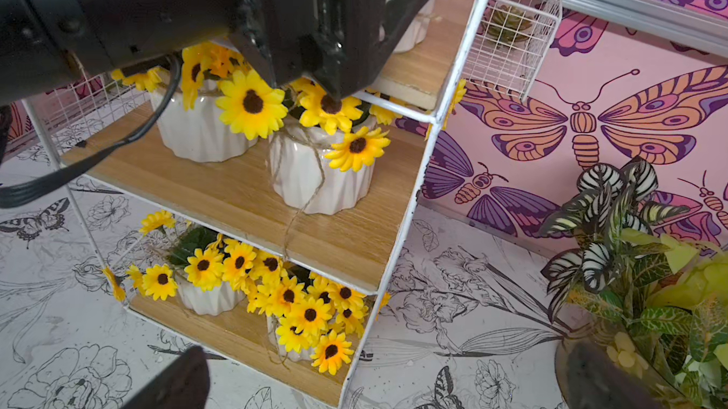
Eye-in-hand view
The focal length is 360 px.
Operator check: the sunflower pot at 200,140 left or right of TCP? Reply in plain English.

Horizontally, the sunflower pot at 200,140 is offset from the gripper to the left.

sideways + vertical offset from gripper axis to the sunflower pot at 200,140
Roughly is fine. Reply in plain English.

Aligning the claw with the sunflower pot at 200,140 in the tool frame takes 16 cm to the left and 4 cm down.

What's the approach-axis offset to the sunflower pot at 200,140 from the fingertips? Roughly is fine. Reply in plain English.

The approach-axis offset between the TCP and the sunflower pot at 200,140 is 23 cm.

